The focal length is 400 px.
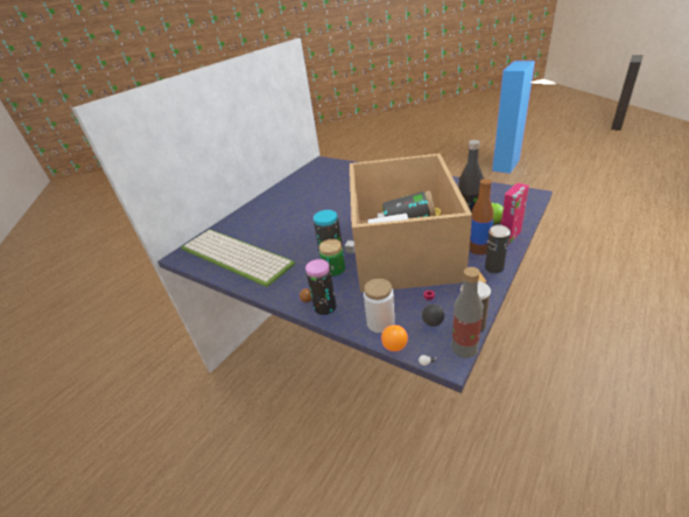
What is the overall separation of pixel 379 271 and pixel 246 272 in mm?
433

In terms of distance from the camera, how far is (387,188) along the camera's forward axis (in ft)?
4.464

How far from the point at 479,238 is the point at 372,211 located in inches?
16.02

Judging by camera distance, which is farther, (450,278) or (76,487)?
(76,487)

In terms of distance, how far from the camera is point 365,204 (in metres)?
1.398

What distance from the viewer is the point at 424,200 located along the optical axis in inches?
43.37

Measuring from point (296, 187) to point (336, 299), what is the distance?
769 millimetres

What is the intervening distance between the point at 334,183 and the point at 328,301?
0.804 meters

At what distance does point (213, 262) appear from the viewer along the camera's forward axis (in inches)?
51.97

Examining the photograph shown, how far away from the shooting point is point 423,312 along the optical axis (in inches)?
38.30

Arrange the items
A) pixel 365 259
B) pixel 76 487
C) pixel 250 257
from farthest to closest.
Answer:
pixel 76 487
pixel 250 257
pixel 365 259

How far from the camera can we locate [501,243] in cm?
105.2

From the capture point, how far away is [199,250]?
54.31 inches

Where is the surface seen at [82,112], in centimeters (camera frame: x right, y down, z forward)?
(-70.9, -39.4, 109.1)

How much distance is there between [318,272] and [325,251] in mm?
174

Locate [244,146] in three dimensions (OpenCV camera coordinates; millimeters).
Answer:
(-397, -444, 1584)

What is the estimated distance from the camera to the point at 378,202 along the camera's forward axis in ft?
4.569

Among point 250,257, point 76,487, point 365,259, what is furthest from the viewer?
point 76,487

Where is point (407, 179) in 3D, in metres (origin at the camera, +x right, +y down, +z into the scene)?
(0.214, -0.269, 1.340)

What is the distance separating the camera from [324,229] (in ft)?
3.904

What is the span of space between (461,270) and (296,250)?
55.0 cm
